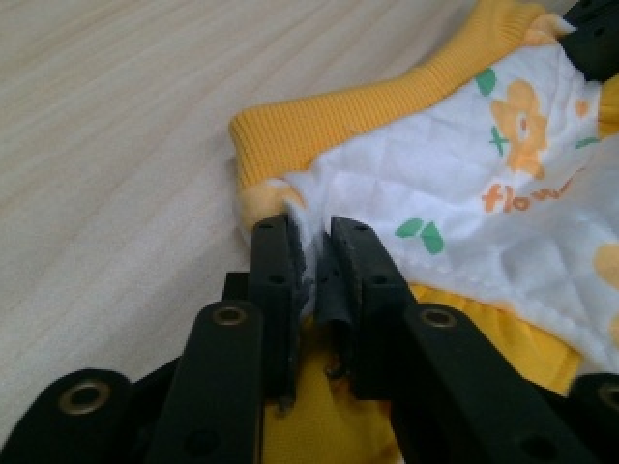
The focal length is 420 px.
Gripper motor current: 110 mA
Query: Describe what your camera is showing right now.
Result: Black gripper jaws are pinching a yellow and white piece of clothing with a flower print, which lies on a pale wood-grain surface.
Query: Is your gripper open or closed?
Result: Mostly closed, pinching fabric
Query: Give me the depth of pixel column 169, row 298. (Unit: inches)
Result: 4.1 inches.
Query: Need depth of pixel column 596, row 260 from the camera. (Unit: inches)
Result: 3.4 inches.
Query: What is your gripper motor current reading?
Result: My gripper motor current reads 110 mA.
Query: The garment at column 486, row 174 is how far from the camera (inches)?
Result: 4.1 inches.
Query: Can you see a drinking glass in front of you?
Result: No, there is no drinking glass in view.
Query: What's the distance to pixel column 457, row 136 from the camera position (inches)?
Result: 4.1 inches.
